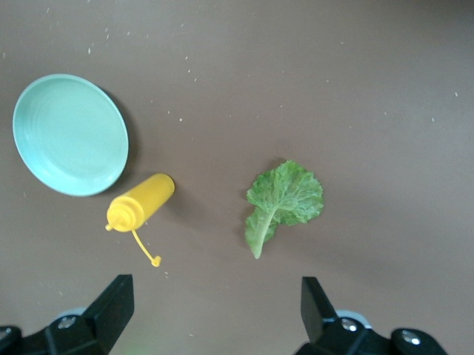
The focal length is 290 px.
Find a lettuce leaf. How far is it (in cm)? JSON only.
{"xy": [285, 194], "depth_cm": 46.8}
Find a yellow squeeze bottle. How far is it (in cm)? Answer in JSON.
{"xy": [129, 211], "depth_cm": 35.6}
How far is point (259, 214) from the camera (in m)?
0.48
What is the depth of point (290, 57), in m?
0.43
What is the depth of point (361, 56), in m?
0.42
